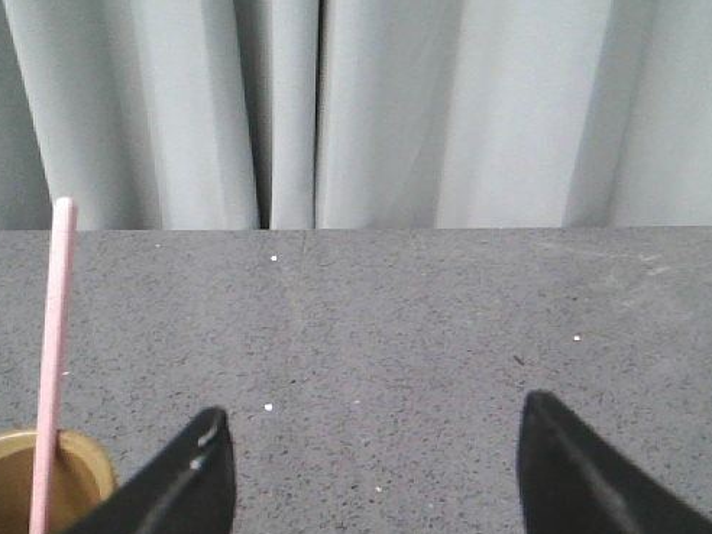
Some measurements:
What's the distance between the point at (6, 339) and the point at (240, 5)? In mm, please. 320 mm.
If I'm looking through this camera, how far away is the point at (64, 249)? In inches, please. 11.2 in.
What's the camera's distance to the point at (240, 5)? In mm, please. 589 mm.
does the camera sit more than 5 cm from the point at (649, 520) Yes.
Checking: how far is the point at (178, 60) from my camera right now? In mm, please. 591 mm.
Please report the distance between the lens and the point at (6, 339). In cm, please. 54.1 cm.
